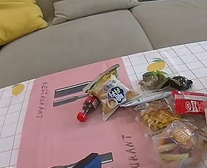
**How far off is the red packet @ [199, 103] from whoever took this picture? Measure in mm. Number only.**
439

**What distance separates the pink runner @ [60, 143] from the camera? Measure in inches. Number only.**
19

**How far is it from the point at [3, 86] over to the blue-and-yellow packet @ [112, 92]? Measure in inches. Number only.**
19

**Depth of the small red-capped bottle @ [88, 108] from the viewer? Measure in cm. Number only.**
53

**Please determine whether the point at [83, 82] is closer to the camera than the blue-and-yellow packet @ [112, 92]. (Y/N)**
N

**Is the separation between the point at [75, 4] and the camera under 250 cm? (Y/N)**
Y

